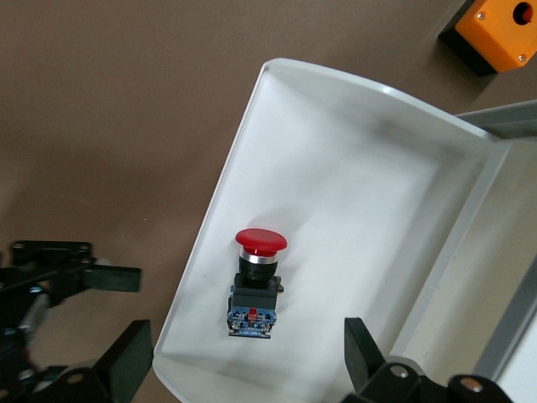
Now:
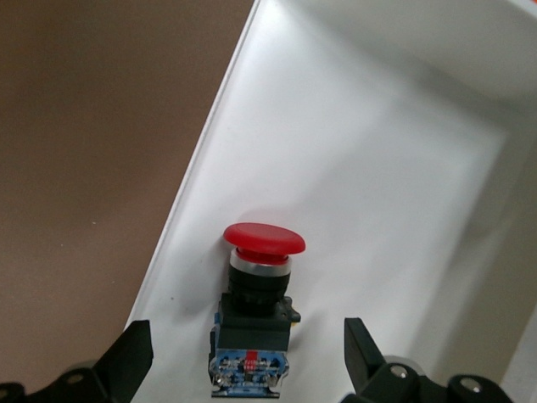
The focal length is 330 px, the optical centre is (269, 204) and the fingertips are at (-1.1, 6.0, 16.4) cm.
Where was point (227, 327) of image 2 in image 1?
[238, 294]
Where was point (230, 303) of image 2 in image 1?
[240, 279]
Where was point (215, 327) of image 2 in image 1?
[231, 294]
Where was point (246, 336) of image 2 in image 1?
[250, 300]
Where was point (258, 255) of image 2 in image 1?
[256, 251]
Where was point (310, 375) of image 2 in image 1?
[290, 324]
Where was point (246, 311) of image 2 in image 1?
[249, 285]
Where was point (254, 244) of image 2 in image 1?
[254, 245]
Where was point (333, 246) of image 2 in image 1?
[309, 242]
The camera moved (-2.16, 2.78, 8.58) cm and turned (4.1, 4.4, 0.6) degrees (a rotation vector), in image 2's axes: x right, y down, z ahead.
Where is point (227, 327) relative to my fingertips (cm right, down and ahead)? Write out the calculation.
In image 1: (238, 294)
Lens distortion: small
Without the rotation = (238, 294) rotated by (-4.1, -4.4, -0.6) degrees = (212, 321)
Disparity in x = 212 − 227 = -15 px
Pixels from centre = 212 − 269 = -57 px
Depth = (focal length × move right − pixels from centre × move ahead) ÷ disparity = (330 × (-2.16) − (-57) × 8.58) ÷ (-15) = (-712.8 − (-489.06)) ÷ (-15) = -223.74 ÷ (-15) = 14.9 cm
Right of the camera = (x − centre x) × depth ÷ focal length = (227 − 269) × 14.9 ÷ 330 = -1.9 cm
Down from the camera = (y − centre y) × depth ÷ focal length = (327 − 204) × 14.9 ÷ 330 = 5.6 cm
Offset = (right, down, depth) − fingertips = (-1.9, 5.6, 14.9) − (-1.1, 6.0, 16.4) = (-0.8, -0.4, -1.5) cm
If I closed now, would that point be between the fingertips? yes
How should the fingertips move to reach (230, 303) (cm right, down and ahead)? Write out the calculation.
In image 1: (240, 279)
Lens distortion: small
Without the rotation = (240, 279) rotated by (-4.1, -4.4, -0.6) degrees = (214, 306)
Disparity in x = 214 − 230 = -16 px
Pixels from centre = 214 − 269 = -55 px
Depth = (focal length × move right − pixels from centre × move ahead) ÷ disparity = (330 × (-2.16) − (-55) × 8.58) ÷ (-16) = (-712.8 − (-471.9)) ÷ (-16) = -240.9 ÷ (-16) = 15.1 cm
Right of the camera = (x − centre x) × depth ÷ focal length = (230 − 269) × 15.1 ÷ 330 = -1.8 cm
Down from the camera = (y − centre y) × depth ÷ focal length = (303 − 204) × 15.1 ÷ 330 = 4.5 cm
Offset = (right, down, depth) − fingertips = (-1.8, 4.5, 15.1) − (-1.1, 6.0, 16.4) = (-0.7, -1.5, -1.3) cm
If I closed now, would that point be between the fingertips? maybe
